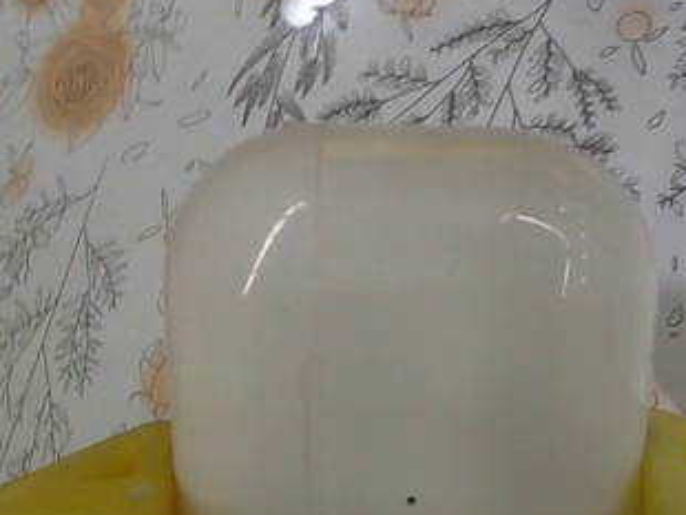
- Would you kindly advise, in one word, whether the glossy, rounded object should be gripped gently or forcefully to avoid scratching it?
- Gently
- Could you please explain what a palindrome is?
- A palindrome is a word or phrase that reads the same forwards and backwards, such as "level".
- Please tell me the depth of the smooth rounded case at (408, 330) as seen from the camera.
- 2.8 inches
- ok so the spot at pixel (680, 38) and the spot at pixel (512, 321), which one is further away from the camera in this shot
- the spot at pixel (680, 38)
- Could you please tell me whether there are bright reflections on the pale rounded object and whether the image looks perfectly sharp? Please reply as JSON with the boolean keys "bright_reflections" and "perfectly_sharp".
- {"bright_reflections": true, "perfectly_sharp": false}
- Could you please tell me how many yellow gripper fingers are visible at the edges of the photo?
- Two yellow fingers
